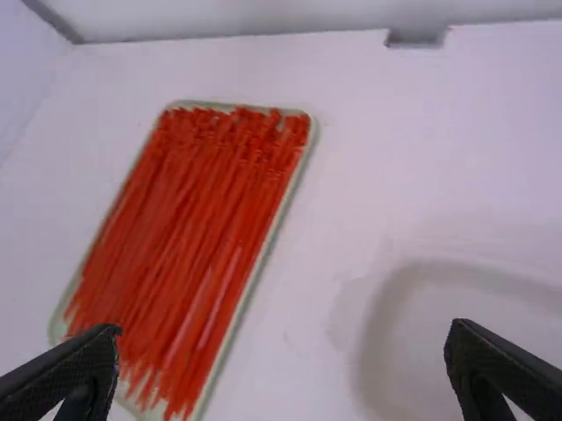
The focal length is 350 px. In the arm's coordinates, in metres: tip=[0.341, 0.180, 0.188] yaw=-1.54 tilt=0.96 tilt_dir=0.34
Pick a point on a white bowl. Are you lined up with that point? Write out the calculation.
White bowl: pixel (457, 307)
Spot straight below the gripper: (396, 364)
Gap right in the image ≈ 0.053 m
Gap up in the image ≈ 0.041 m
Image right, in the arm's axes = (cos(yaw), sin(yaw)) = (cos(-1.54), sin(-1.54)) = (0.031, -1.000)
Image up, in the arm's axes = (-sin(yaw), cos(yaw)) = (1.000, 0.031)
Move = gap right * image right + gap up * image up = 0.053 * (0.031, -1.000) + 0.041 * (1.000, 0.031) = (0.043, -0.052) m
New position = tip + move = (0.341, 0.180) + (0.043, -0.052) = (0.384, 0.128) m
Length of the move = sqrt(0.043^2 + (-0.052)^2) = 0.067 m
Lined up (within 0.02 m)? 0.067 >= 0.02, so no
